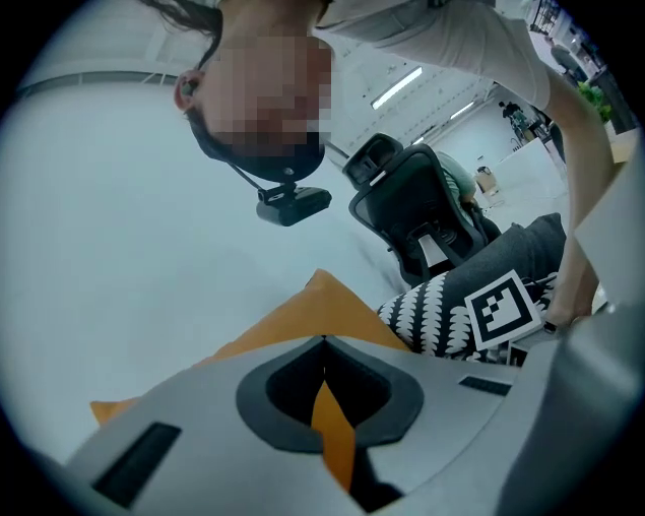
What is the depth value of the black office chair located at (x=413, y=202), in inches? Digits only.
24.5
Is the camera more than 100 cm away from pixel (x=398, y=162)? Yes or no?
No
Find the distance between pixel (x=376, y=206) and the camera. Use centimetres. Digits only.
71.1
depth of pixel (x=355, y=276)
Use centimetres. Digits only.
88.6
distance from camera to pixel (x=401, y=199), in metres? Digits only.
0.638
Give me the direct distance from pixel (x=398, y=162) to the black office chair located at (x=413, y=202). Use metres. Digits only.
0.195
